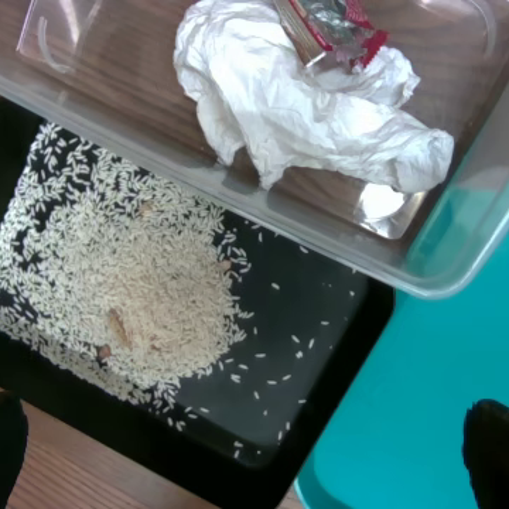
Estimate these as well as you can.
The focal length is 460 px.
Question: What's the remaining forward stroke to the black tray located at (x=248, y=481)?
a: 0.043 meters
b: 0.148 meters
c: 0.079 meters
d: 0.023 meters
Answer: b: 0.148 meters

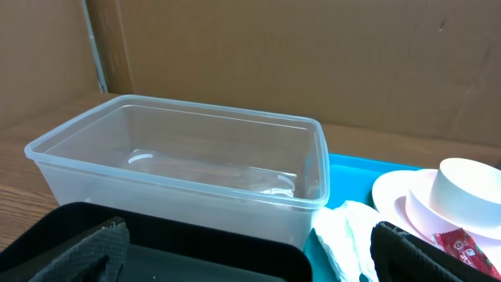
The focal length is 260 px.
Question: What's the remaining forward stroke to the napkin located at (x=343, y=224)?
a: 0.060 meters
b: 0.120 meters
Answer: b: 0.120 meters

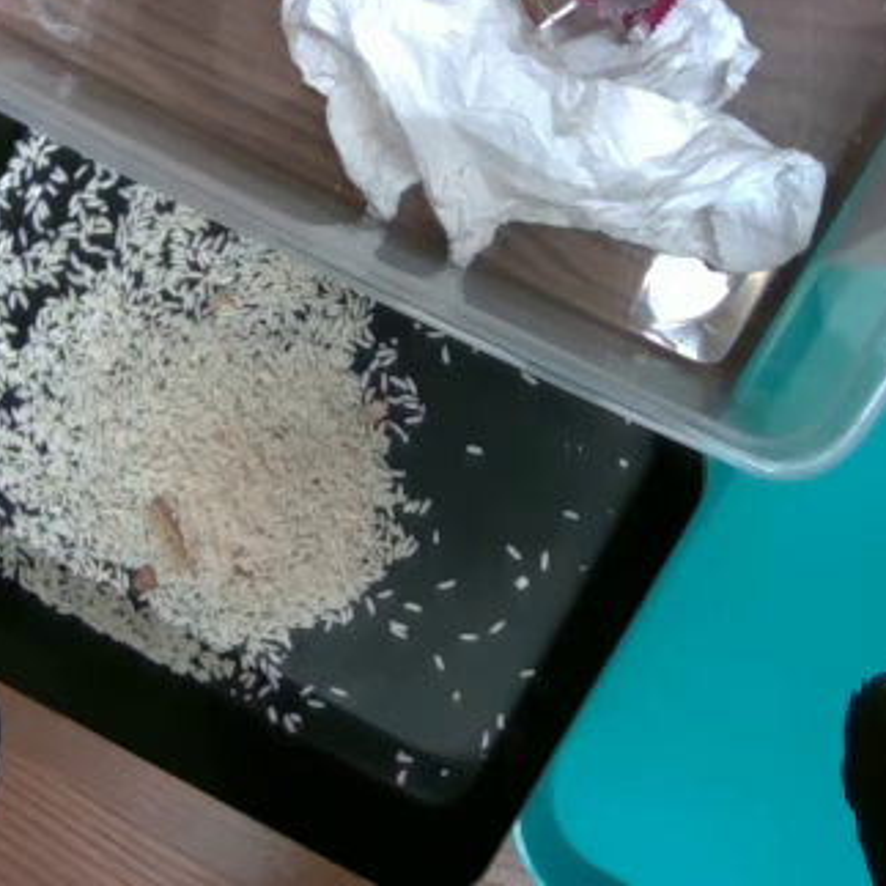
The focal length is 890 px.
Question: What's the remaining forward stroke to the black tray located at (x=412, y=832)?
a: 0.070 meters
b: 0.148 meters
Answer: b: 0.148 meters

